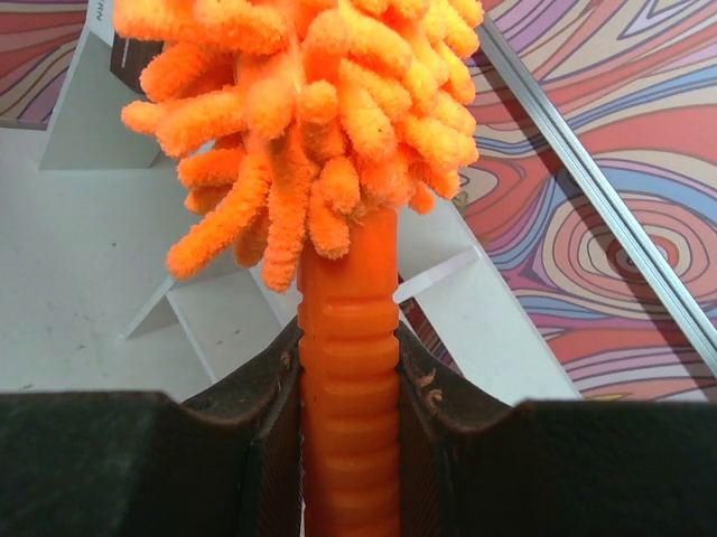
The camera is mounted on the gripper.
Prompt: Find the distance between the surface at (707, 247) and the camera. Reply in plain English.
Response: The distance between the lens and the surface at (707, 247) is 53.5 centimeters.

Prompt: Which is the more faraway one, the surface at (201, 119) or the surface at (543, 392)? Reply in plain English.
Response: Looking at the surface at (201, 119) and the surface at (543, 392), the one further back is the surface at (543, 392).

Prompt: Could you figure out which of the surface at (46, 276) and the surface at (662, 425) is farther away? Reply in plain English.
Response: Between the surface at (46, 276) and the surface at (662, 425), the greater distance from the camera belongs to the surface at (46, 276).

Prompt: Work out how far the surface at (379, 267) is from the camera's viewpoint. Reply in plain English.
Response: In this image, the depth of the surface at (379, 267) is roughly 10.4 centimeters.

Prompt: If I'm looking through this camera, how far away is the surface at (216, 301)? Reply in plain English.
Response: The estimated depth of the surface at (216, 301) from the camera is 47.3 centimeters.

